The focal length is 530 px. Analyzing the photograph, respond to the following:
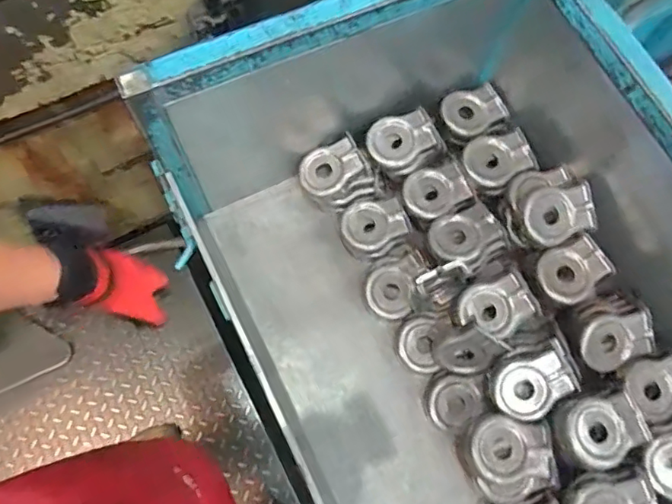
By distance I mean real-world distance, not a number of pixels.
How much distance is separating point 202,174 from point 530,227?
0.548 meters

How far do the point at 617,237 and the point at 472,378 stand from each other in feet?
1.157

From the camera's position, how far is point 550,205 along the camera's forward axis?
2.901ft

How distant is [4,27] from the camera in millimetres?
637

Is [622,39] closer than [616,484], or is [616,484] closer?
[622,39]

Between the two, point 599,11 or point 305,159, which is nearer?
point 599,11

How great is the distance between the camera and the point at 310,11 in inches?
26.71

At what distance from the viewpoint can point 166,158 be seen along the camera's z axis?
0.780 metres

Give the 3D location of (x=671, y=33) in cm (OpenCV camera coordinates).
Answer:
(91.2, -59.4, 144.0)

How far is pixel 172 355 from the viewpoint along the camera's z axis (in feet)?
4.040

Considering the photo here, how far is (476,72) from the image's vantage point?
985mm

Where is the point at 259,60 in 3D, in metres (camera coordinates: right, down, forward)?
(-0.098, -0.246, 0.688)

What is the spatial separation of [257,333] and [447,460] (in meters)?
0.383

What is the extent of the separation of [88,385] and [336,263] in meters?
0.648

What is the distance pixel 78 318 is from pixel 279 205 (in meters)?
0.580

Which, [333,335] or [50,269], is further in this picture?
[333,335]

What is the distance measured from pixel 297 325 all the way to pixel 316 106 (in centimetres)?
37.6

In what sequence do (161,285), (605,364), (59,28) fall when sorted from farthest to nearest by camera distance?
(605,364) > (59,28) > (161,285)

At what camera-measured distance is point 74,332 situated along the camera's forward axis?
1206mm

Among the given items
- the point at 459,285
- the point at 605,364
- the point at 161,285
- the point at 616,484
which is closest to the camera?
the point at 161,285

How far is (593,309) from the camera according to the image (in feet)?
2.861

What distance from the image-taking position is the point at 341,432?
89.8cm

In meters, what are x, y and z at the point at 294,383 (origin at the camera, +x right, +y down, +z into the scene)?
(-0.071, 0.225, 0.915)
